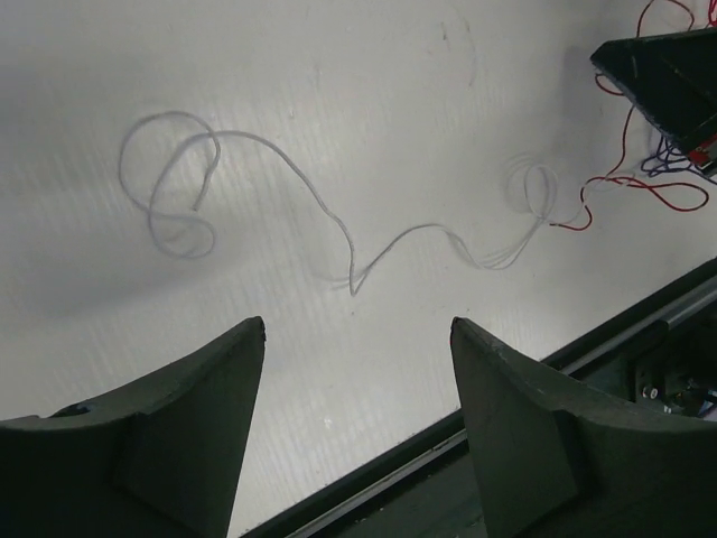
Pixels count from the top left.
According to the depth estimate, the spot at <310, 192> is 0.217 metres from the camera.
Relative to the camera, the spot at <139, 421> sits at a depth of 0.067 metres.
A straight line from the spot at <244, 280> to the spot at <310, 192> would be 0.054 metres long.
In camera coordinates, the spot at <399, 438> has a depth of 0.285 metres.
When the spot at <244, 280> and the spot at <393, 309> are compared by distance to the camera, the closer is the spot at <244, 280>.
